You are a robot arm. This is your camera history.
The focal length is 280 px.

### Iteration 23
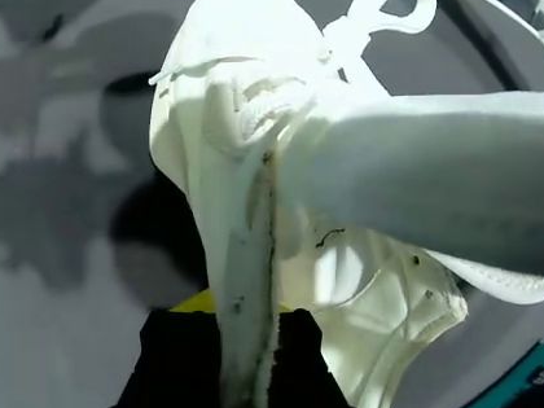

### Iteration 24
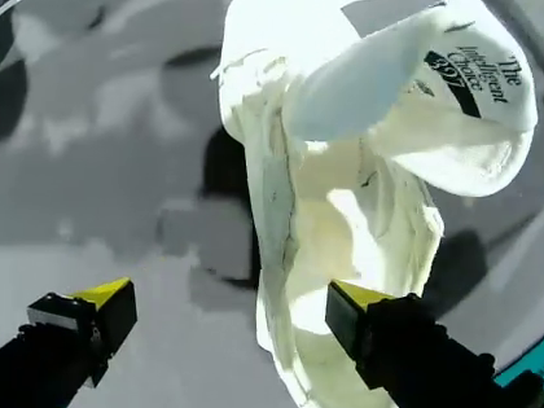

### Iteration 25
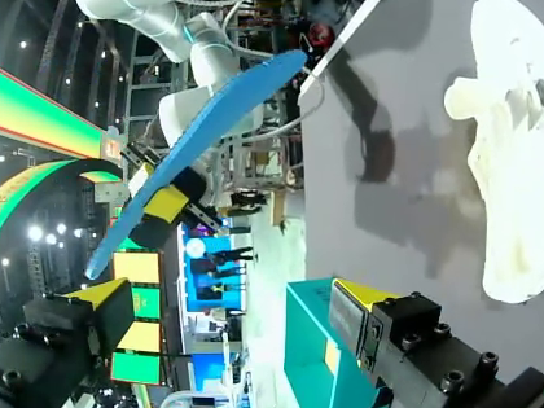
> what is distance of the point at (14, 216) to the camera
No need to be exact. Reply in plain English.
Roughly 3278 millimetres from the viewpoint.
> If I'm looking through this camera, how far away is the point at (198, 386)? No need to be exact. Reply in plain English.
5631 millimetres or so.
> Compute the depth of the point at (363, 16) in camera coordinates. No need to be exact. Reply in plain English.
Maybe 484 millimetres.
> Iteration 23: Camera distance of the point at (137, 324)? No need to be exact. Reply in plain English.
Around 168 millimetres.
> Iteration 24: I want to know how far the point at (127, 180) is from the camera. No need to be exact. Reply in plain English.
Close to 198 millimetres.
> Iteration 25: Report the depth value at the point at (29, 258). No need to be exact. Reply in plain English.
Close to 3606 millimetres.
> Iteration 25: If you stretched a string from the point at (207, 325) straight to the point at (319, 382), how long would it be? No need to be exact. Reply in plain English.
The distance is about 6854 millimetres.
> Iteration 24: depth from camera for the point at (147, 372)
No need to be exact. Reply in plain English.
That's 205 millimetres.
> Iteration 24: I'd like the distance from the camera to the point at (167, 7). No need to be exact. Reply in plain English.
192 millimetres from the camera.
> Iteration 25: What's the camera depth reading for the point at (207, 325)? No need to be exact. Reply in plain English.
Looks like 6664 millimetres.
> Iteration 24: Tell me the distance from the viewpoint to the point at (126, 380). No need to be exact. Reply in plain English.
About 205 millimetres from the camera.
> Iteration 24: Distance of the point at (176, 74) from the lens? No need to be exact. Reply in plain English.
It's roughly 195 millimetres from the lens.
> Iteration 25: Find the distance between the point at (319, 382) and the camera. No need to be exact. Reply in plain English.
The camera is 649 millimetres from the point at (319, 382).
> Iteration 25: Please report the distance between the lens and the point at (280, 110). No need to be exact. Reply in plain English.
About 2526 millimetres from the camera.
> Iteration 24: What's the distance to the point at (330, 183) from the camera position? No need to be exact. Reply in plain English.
181 millimetres or so.
